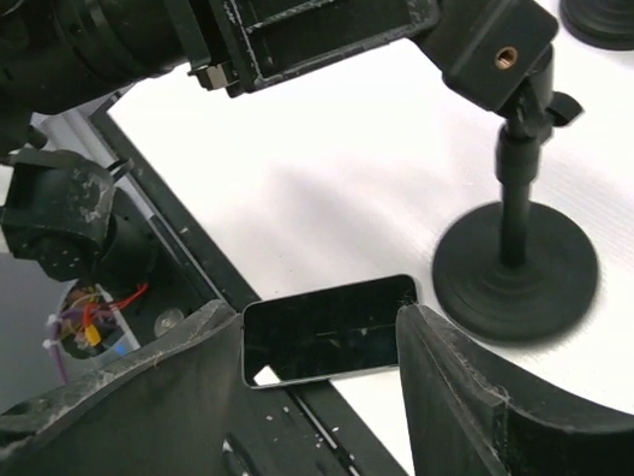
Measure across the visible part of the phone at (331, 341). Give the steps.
Real size: about 6.8 cm
Edges: (322, 291), (337, 375)
Size in pixels = sqrt((337 - 322)^2 + (375 - 291)^2) = 85 px
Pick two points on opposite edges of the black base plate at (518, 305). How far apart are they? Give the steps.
Real size: about 11.2 cm
Edges: (432, 273), (598, 273)
Size in pixels = 598 - 432 = 166 px
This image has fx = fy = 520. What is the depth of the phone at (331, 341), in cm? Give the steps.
Depth = focal length * real size / size in pixels = 520 * 6.8 / 85 = 41.6 cm
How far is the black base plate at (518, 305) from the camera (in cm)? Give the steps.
Depth = focal length * real size / size in pixels = 520 * 11.2 / 166 = 35.1 cm
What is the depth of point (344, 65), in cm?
52.5
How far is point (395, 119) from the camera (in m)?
0.473
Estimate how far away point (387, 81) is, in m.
0.496
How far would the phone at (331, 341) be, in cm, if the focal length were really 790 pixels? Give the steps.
Depth = focal length * real size / size in pixels = 790 * 6.8 / 85 = 63.2 cm
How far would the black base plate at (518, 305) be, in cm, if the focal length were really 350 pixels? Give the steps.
Depth = focal length * real size / size in pixels = 350 * 11.2 / 166 = 23.6 cm
